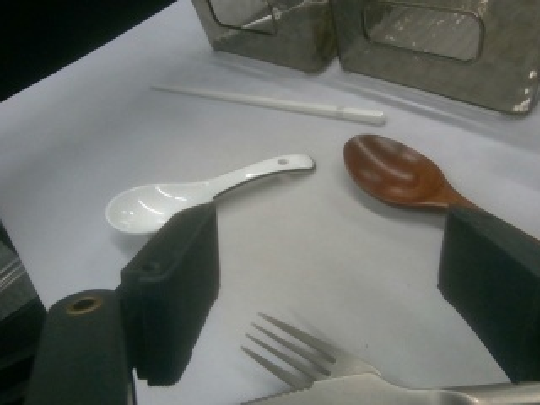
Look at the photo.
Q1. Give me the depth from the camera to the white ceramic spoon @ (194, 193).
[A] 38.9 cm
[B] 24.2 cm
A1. B

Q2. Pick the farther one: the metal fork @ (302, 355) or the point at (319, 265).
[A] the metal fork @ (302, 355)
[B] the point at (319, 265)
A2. B

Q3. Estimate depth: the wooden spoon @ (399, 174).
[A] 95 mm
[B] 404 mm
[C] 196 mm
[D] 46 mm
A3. C

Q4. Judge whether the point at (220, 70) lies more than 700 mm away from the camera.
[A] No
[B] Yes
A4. A

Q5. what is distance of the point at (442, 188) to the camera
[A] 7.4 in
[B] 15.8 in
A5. A

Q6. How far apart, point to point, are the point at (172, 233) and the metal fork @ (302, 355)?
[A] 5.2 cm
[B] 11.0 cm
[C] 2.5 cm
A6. B

